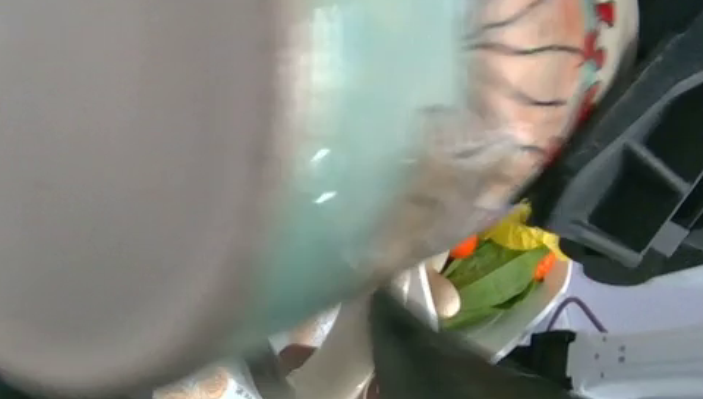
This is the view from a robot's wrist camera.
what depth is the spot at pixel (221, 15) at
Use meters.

0.059 meters

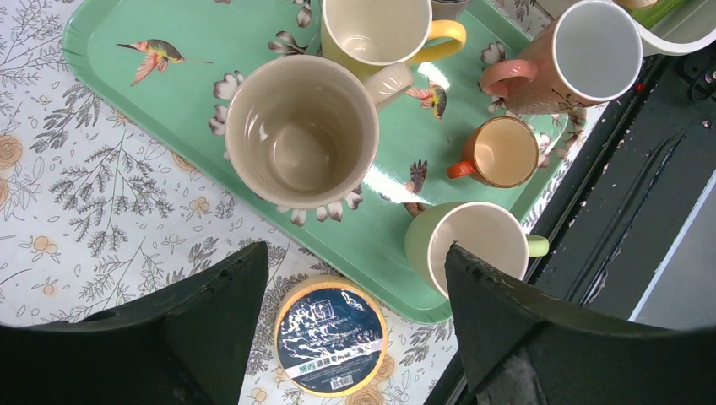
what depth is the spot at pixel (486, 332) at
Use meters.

0.099 meters

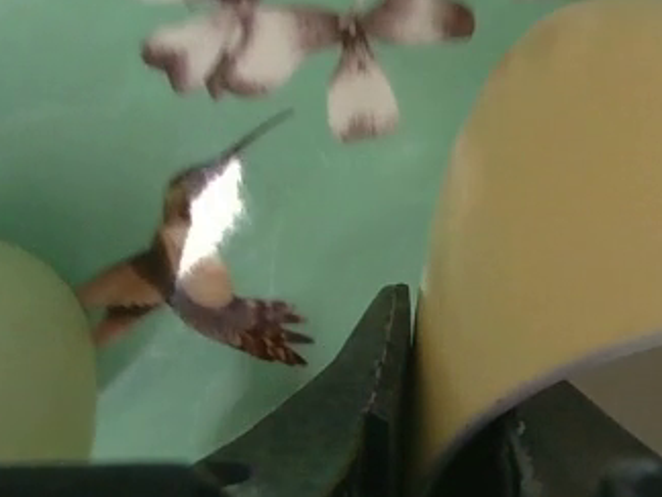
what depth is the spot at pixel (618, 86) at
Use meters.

0.119 meters

